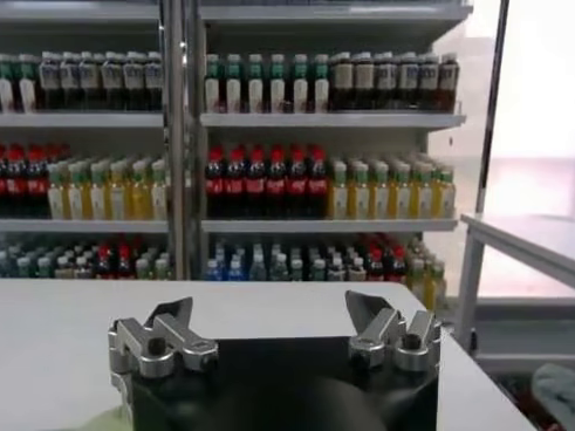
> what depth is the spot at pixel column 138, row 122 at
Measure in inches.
48.6 in.
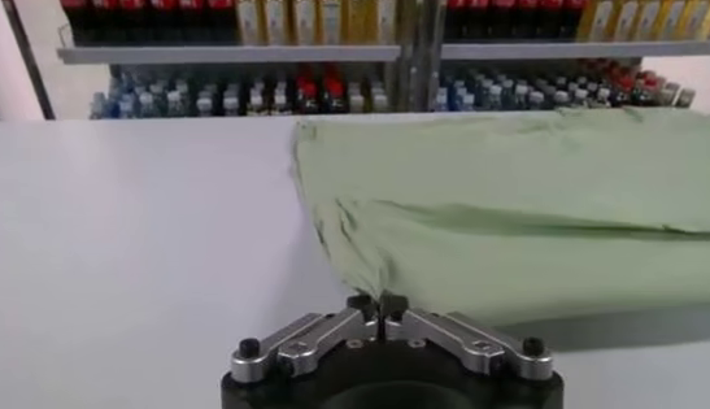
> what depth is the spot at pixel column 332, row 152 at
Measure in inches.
16.8 in.
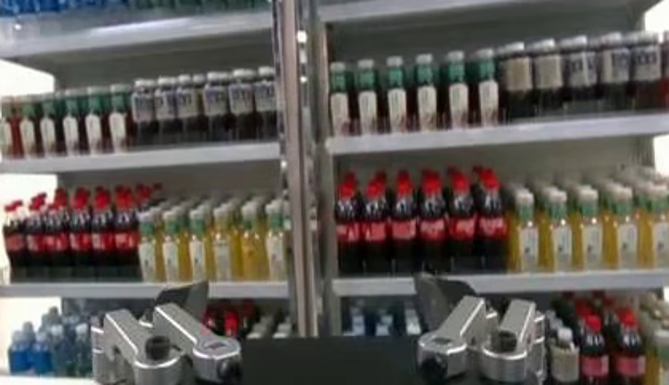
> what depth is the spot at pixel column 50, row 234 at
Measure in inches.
56.5 in.
